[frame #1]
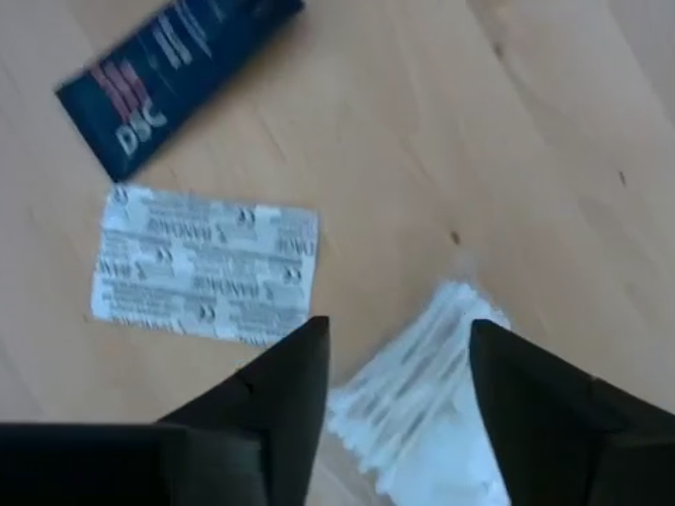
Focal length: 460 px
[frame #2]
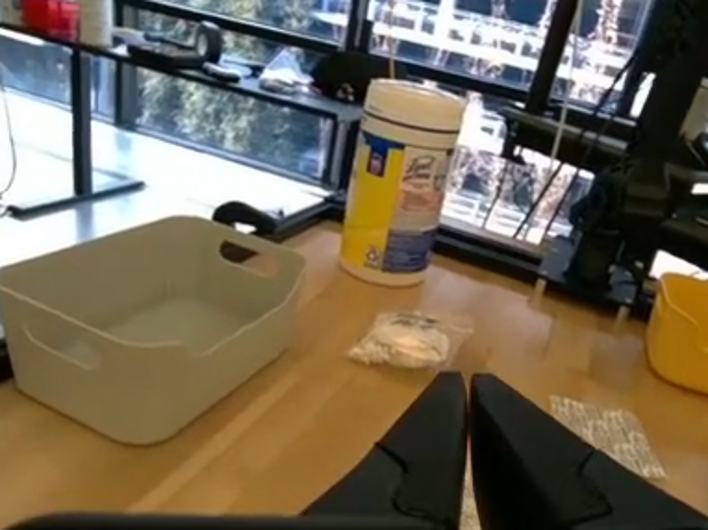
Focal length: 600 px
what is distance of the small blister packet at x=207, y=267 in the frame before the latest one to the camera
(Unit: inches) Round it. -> It's 7 inches away.
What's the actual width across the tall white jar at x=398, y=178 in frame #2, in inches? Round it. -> 4 inches or so.
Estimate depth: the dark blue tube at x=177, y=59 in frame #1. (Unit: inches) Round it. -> Roughly 6 inches.
